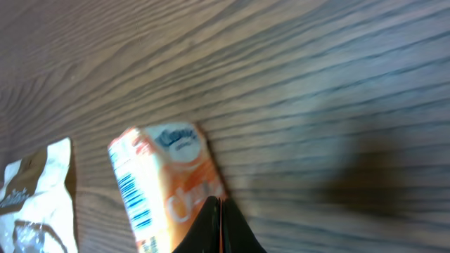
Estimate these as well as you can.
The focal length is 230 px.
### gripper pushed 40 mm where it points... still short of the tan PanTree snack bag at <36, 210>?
yes

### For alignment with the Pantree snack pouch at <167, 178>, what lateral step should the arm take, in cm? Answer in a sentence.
Centering the tool tip on the Pantree snack pouch at <167, 178> calls for a sideways translation of 2.4 cm left.

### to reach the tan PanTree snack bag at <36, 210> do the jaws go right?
no

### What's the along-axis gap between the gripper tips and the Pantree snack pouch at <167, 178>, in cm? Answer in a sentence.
Projected onto the approach axis, the distance from the fingertips to the Pantree snack pouch at <167, 178> comes to 0.9 cm.

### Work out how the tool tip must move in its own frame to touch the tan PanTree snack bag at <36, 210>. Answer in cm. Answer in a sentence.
In the gripper's frame, the offset from the fingertips to the tan PanTree snack bag at <36, 210> is 16.9 cm left, 8.4 cm down and 8.1 cm forward.

